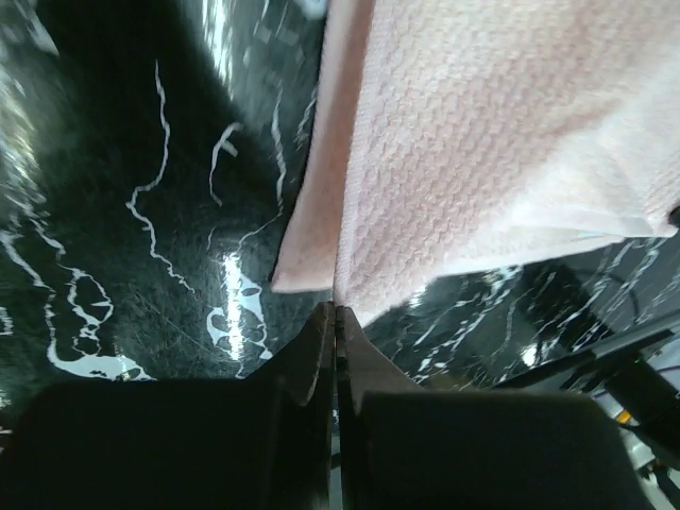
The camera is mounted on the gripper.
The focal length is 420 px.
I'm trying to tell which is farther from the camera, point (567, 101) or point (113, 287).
Point (567, 101) is farther.

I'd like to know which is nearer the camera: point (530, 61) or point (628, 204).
Point (530, 61), by the look of it.

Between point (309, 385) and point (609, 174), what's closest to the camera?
Point (309, 385), it seems.

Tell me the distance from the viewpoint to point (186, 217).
13.3 cm from the camera.

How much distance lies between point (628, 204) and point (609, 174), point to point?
roughly 3.6 cm

